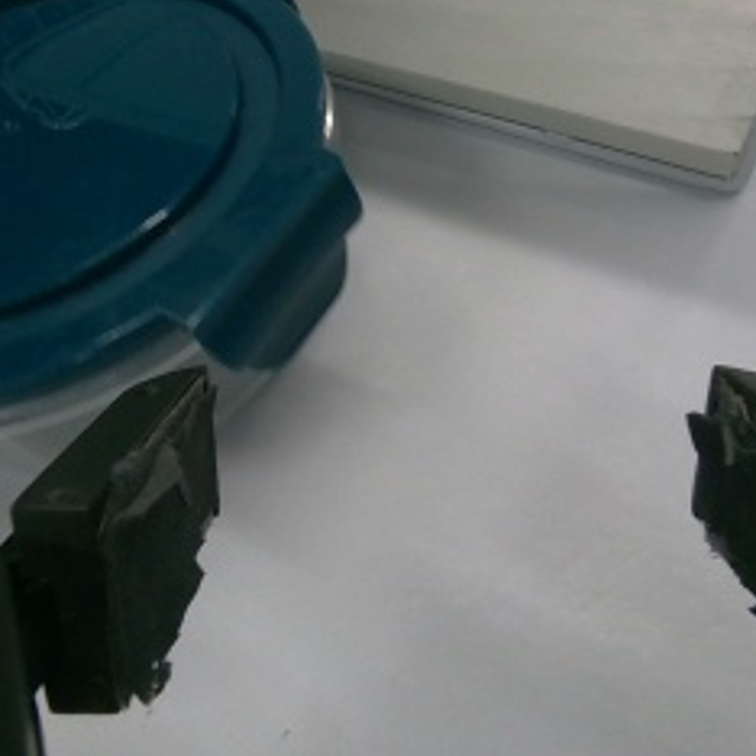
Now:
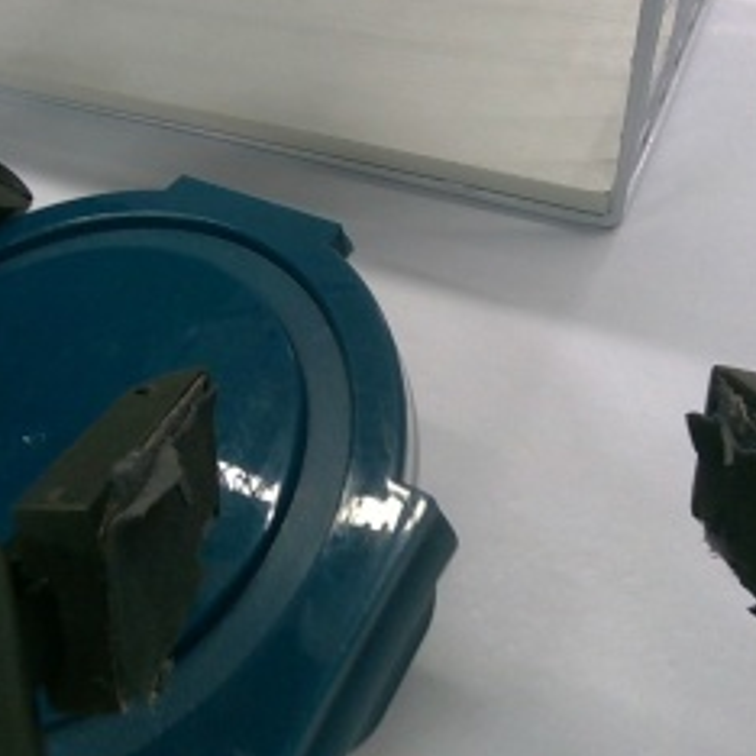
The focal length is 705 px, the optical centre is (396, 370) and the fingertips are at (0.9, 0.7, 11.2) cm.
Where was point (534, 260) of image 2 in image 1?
[650, 226]
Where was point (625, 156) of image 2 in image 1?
[754, 116]
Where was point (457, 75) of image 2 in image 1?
[562, 14]
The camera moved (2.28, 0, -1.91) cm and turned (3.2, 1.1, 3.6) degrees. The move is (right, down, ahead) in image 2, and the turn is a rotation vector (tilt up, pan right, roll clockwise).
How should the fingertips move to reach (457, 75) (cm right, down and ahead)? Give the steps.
In image 1: (562, 14)
Lens distortion: small
Without the rotation = (562, 14) rotated by (-3.2, -1.1, -3.6) degrees = (523, 54)
Shift in x = 523 − 457 = 66 px
Pixels from centre = 523 − 396 = 127 px
Depth = (focal length × move right − pixels from centre × move ahead) ÷ shift = (705 × 2.28 − 127 × (-1.91)) ÷ 66 = (1607.4 − (-242.57)) ÷ 66 = 1849.97 ÷ 66 = 28.0 cm
Right of the camera = (x − centre x) × depth ÷ focal length = (457 − 396) × 28.0 ÷ 705 = 2.4 cm
Down from the camera = (y − centre y) × depth ÷ focal length = (75 − 370) × 28.0 ÷ 705 = -11.7 cm
From the fingertips = (right, down, depth) − fingertips = (2.4, -11.7, 28.0) − (0.9, 0.7, 11.2) = (1.5, -12.4, 16.8) cm
Between the fingers? no
